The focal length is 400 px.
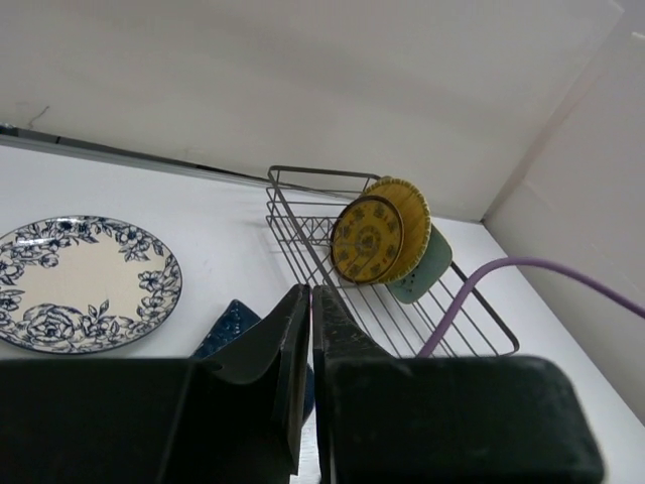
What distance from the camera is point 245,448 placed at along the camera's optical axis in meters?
0.06

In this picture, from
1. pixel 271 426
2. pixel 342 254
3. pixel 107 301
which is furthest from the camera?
pixel 342 254

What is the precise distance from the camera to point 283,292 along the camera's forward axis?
599 mm

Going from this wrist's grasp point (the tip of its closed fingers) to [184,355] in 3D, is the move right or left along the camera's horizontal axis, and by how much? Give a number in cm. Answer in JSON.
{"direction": "left", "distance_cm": 16.0}

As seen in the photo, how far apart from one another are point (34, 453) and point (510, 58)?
3.106ft

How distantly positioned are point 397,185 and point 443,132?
12.03 inches

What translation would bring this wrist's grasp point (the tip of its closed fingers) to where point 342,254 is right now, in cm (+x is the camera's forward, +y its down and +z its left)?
(53.3, -0.4, -3.4)

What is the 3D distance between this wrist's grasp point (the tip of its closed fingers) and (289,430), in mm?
59

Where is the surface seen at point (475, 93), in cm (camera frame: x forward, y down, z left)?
(82.4, -32.5, -31.5)

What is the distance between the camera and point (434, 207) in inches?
40.39

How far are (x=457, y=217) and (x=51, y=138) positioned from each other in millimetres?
921

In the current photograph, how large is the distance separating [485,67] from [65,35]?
0.73 m

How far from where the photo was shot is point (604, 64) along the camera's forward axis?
0.84 meters

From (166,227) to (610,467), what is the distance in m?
0.77

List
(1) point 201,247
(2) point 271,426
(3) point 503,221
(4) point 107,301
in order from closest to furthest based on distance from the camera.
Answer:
(2) point 271,426
(4) point 107,301
(1) point 201,247
(3) point 503,221

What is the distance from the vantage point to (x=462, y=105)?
0.84 metres

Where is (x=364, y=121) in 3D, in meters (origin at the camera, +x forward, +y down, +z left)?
(0.796, -0.255, -0.078)

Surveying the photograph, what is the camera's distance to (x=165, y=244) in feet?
1.89

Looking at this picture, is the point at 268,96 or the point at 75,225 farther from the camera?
the point at 268,96

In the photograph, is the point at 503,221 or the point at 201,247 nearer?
the point at 201,247

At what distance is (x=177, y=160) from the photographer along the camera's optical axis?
2.429 ft

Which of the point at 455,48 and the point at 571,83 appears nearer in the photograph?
the point at 455,48

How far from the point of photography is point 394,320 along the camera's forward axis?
0.65 meters

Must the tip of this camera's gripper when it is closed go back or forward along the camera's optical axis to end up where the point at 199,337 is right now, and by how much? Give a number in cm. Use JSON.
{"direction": "forward", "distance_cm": 33.9}

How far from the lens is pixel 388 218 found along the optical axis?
636 millimetres

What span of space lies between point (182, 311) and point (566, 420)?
52.1 cm

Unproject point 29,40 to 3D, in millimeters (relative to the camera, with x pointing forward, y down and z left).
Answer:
(554, -293, 419)
